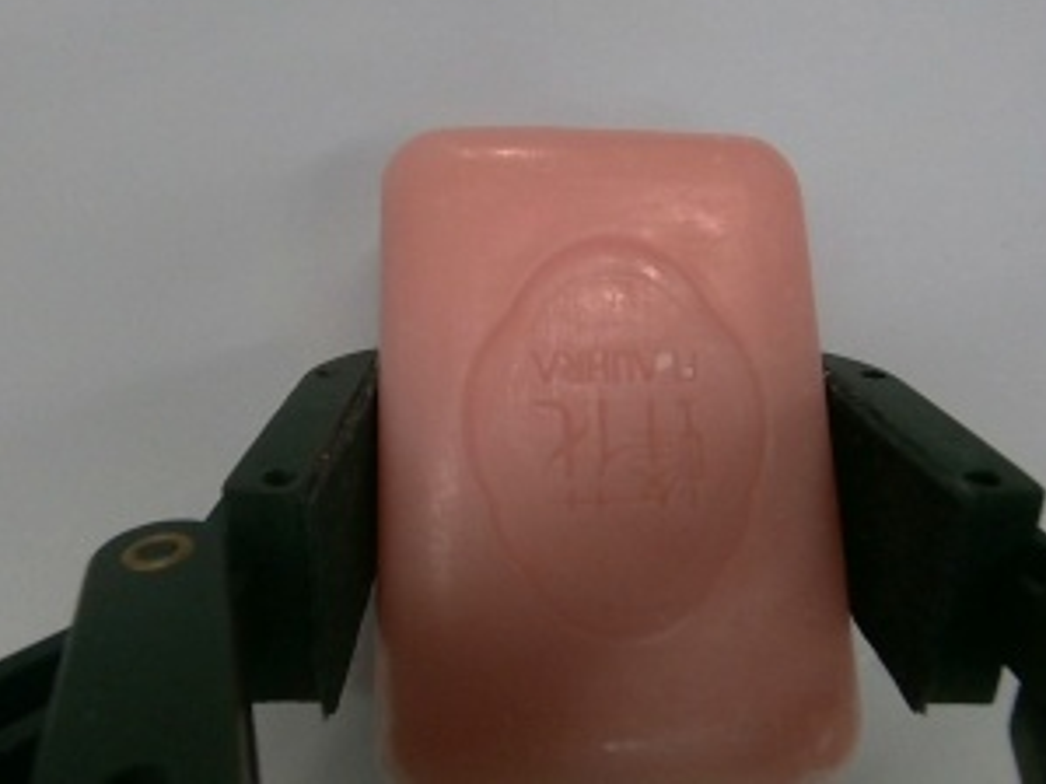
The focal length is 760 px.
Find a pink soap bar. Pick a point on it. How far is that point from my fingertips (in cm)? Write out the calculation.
Where the fingertips would meet: at (575, 414), depth ≈ 11.4 cm
Pink soap bar: at (610, 593), depth ≈ 7.8 cm
Ahead = object depth - fingertip depth = 7.8 - 11.4 = -3.6 cm
Right of the fingertips ≈ 0.1 cm
Down from the fingertips ≈ 1.6 cm
Straight-line distance = sqrt(ahead^2 + right^2 + down^2) = sqrt((-3.6)^2 + 0.1^2 + 1.6^2) = 3.9 cm
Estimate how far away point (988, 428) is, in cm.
11.6
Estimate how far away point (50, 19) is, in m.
0.119
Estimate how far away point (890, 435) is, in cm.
7.7
